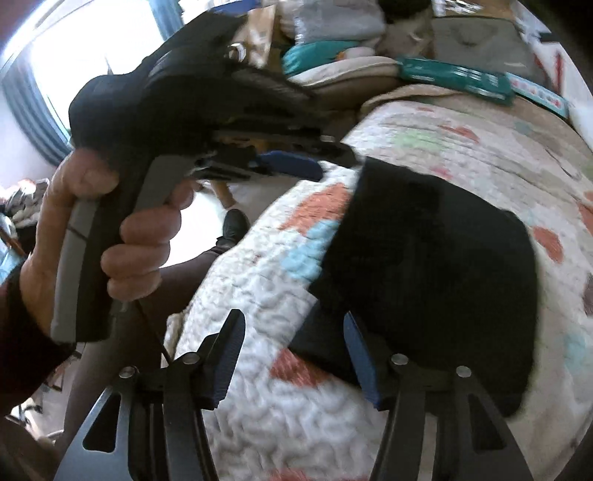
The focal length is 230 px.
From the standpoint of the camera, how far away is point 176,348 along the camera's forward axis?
219 millimetres

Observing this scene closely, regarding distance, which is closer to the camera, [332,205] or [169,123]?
[169,123]

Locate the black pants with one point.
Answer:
(437, 259)

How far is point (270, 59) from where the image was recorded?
581 millimetres

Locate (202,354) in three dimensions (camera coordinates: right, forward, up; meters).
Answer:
(-0.036, 0.079, -0.039)

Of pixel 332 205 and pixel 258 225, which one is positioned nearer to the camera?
pixel 332 205

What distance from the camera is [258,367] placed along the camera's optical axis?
16.6 centimetres

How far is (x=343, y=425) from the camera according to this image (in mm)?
124

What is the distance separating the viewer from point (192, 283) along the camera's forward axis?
39.0cm

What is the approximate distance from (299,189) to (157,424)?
1.044ft

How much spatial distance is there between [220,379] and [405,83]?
2.347ft

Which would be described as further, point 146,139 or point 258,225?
point 258,225

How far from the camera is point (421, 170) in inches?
9.95

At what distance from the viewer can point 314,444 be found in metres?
0.119

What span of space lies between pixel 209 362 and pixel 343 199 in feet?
0.753

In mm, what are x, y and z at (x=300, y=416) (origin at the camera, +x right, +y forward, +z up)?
(5, 135, -117)

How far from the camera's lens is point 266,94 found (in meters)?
0.076

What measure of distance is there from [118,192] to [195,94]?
54mm
